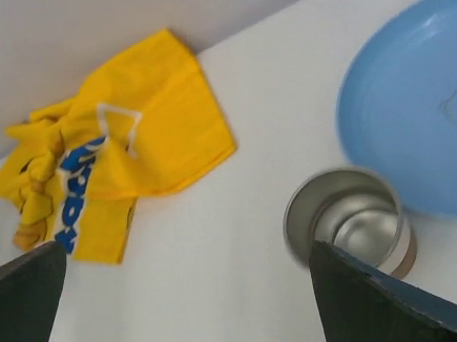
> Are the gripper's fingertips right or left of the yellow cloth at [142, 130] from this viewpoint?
Right.
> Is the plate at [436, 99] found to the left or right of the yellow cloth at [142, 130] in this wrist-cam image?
Right.
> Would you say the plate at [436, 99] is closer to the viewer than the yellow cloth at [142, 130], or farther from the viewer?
Closer.
